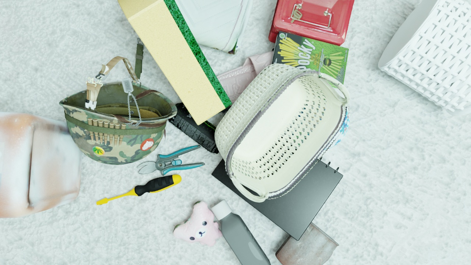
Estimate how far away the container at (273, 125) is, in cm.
63.3
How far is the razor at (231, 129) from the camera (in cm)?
74.9
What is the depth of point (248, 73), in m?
0.69
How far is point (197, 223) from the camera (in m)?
0.70
